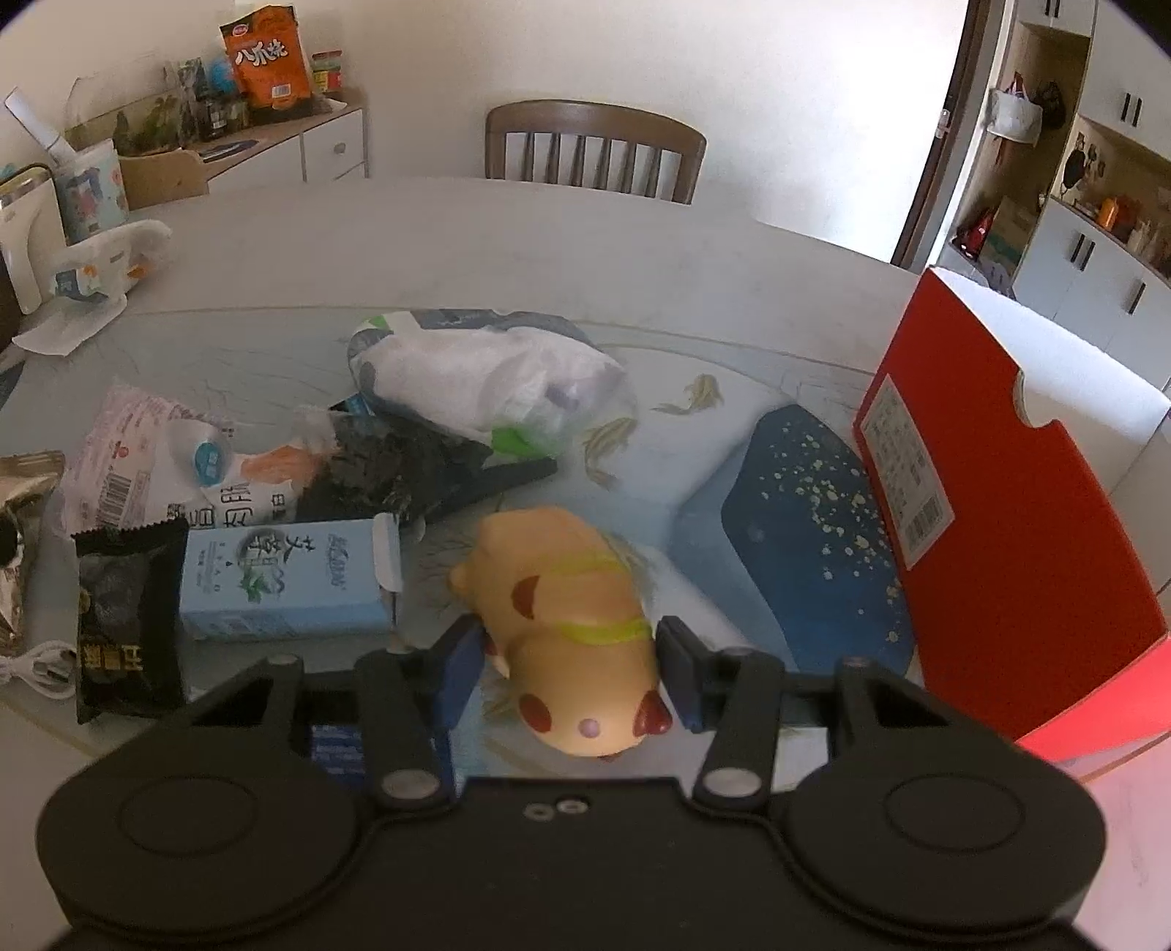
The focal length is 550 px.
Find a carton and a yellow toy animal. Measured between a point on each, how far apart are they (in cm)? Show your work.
Carton: at (307, 579), depth ≈ 15.2 cm
Yellow toy animal: at (555, 599), depth ≈ 12.8 cm
Difference in the image plane ≈ 7.7 cm
Depth difference = 15.2 − 12.8 = 2.4 cm
Straight-line distance = √(difference in the image plane² + depth difference²) = √(7.7² + 2.4²) = 8.1 cm
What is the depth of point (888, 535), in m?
0.24
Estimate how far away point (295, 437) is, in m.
0.24
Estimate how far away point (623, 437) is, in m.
0.26
